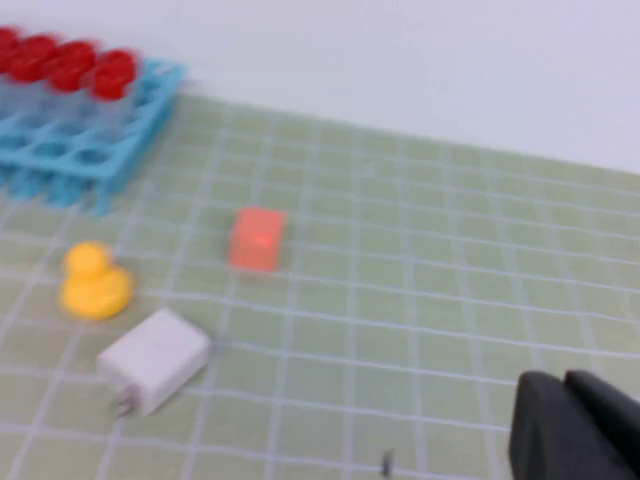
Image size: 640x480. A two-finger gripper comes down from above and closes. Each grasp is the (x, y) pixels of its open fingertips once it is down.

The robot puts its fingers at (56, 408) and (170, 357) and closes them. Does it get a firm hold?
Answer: No

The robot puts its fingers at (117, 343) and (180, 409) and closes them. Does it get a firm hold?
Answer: Yes

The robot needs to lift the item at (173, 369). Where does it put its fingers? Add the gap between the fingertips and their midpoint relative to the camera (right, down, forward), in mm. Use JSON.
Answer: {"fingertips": [[120, 325], [216, 392]], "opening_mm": 89, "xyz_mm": [-100, 77, 419]}

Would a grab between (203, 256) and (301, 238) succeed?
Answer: Yes

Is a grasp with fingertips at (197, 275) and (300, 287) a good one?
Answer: No

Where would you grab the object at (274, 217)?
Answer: [[221, 243], [291, 254]]

